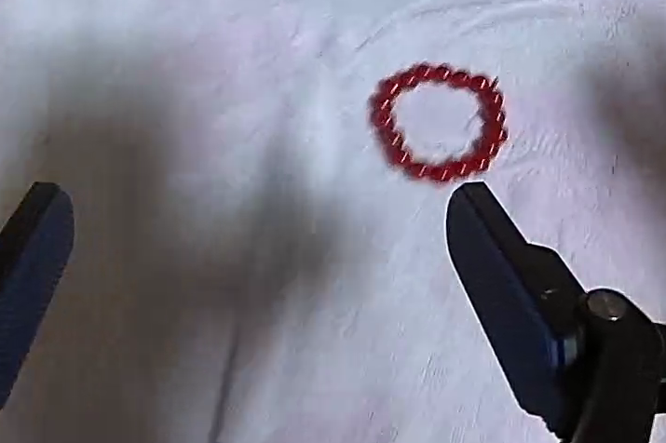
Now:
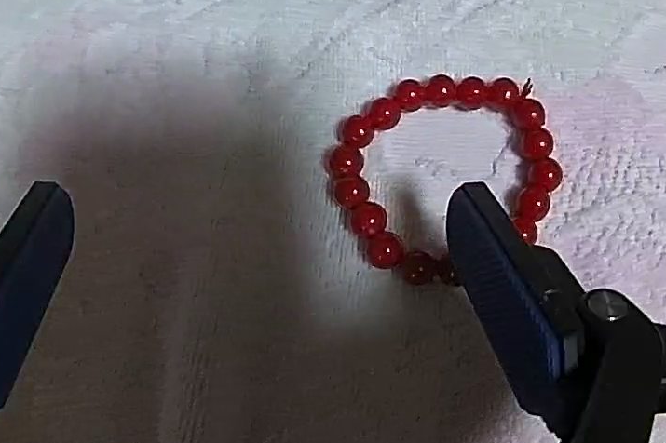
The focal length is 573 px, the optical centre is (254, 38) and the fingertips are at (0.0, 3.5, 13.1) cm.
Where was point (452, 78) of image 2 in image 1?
[450, 69]
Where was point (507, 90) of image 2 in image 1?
[482, 82]
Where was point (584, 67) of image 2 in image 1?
[532, 79]
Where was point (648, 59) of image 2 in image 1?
[574, 86]
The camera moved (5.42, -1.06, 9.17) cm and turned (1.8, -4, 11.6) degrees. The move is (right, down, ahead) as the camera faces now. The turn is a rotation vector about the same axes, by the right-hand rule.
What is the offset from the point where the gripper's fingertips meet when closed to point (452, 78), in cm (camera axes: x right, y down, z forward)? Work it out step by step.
Match in image 1: (450, 69)
Lens distortion: too large to triangulate
Depth: about 16.0 cm
Right of the camera: about 5.8 cm
Down from the camera: about 1.2 cm
From the fingertips = (right, down, depth) - fingertips = (5.8, 1.2, 16.0) - (0.0, 3.5, 13.1) = (5.8, -2.3, 2.9) cm
Between the fingers? no
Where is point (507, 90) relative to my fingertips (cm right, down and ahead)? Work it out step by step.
Match in image 1: (482, 82)
Lens distortion: too large to triangulate
Depth: about 15.3 cm
Right of the camera: about 7.3 cm
Down from the camera: about 1.5 cm
From the fingertips = (right, down, depth) - fingertips = (7.3, 1.5, 15.3) - (0.0, 3.5, 13.1) = (7.3, -2.0, 2.2) cm
Between the fingers? no
